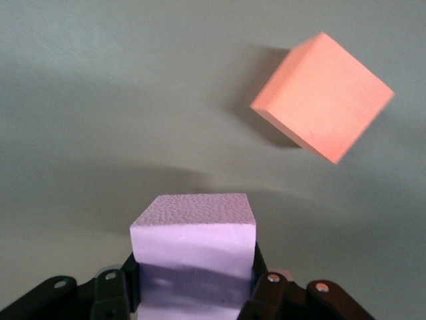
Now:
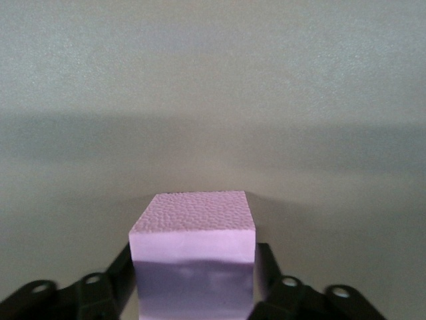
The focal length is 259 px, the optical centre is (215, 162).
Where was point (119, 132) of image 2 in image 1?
hidden
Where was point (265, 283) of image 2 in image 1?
on the gripper
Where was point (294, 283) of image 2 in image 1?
on the gripper
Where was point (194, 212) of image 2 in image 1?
moved
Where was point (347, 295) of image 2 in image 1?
on the gripper
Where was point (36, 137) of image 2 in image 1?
hidden
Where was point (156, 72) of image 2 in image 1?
[249, 196]
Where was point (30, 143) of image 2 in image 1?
hidden
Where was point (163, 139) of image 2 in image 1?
hidden
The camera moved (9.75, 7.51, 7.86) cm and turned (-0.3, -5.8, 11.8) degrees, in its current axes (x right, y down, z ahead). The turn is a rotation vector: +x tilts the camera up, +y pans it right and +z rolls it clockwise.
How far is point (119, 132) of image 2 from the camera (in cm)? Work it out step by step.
Same point in image 1: hidden, so can't triangulate
Depth by eye ≈ 16.6 cm
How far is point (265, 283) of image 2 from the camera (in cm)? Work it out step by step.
Same point in image 1: it moves with the camera, so can't triangulate
Depth by eye ≈ 12.3 cm
